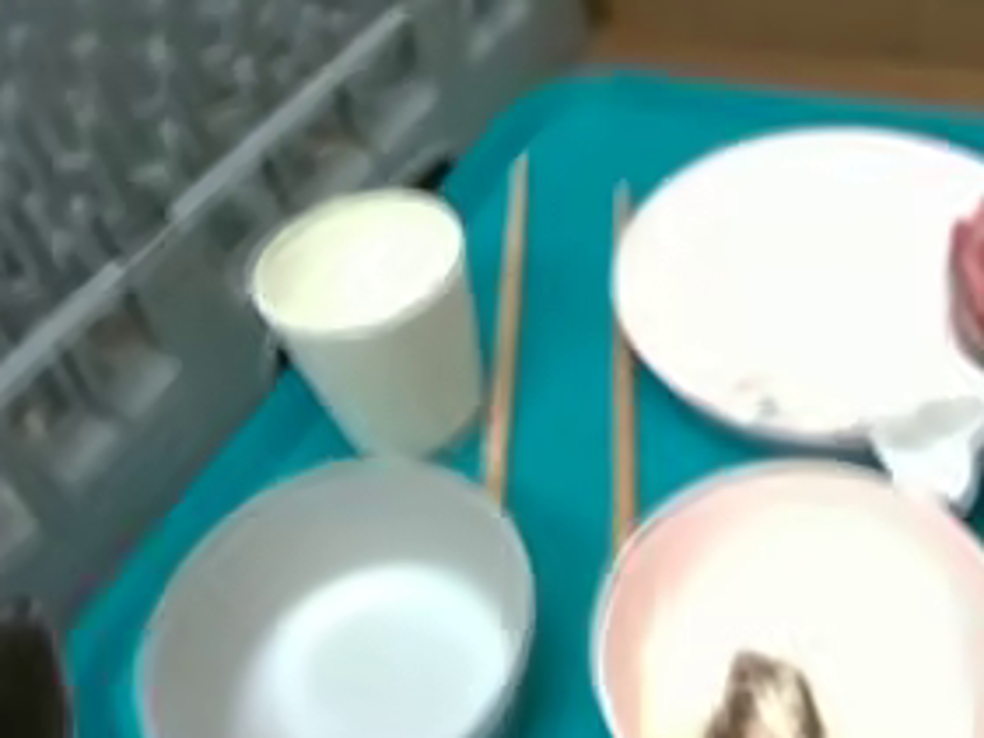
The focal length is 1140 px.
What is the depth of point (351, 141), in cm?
51.3
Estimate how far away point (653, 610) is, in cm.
35.3
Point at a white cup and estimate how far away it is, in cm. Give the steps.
Location: (358, 288)
Edge pixels: (281, 340), (472, 312)
Apparent size = √((472 − 281)² + (340 − 312)²) = 193 px
True size ≈ 6.9 cm
Depth = focal length × true size / apparent size = 1140 × 6.9 / 193 = 40.8 cm
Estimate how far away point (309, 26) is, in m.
0.707
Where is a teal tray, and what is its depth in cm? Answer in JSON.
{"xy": [607, 127], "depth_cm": 60.9}
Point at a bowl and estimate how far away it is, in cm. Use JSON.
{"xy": [344, 617], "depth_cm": 39.5}
